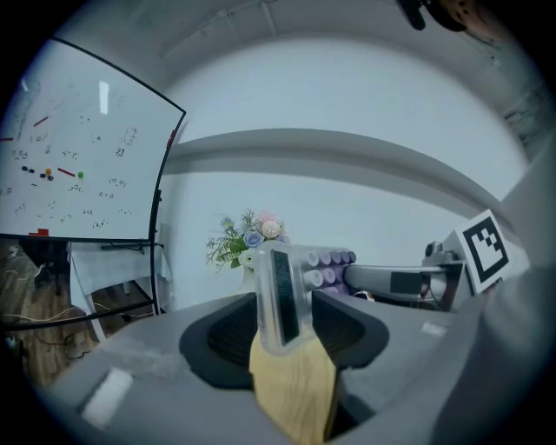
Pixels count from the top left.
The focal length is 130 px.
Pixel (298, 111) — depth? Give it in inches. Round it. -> Around 18 inches.
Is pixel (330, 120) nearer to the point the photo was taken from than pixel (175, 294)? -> Yes.
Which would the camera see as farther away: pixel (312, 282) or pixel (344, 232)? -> Pixel (344, 232).
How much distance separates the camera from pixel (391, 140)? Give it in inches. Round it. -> Around 15 inches.
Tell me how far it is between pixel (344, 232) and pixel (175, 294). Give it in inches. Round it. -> Around 49 inches.
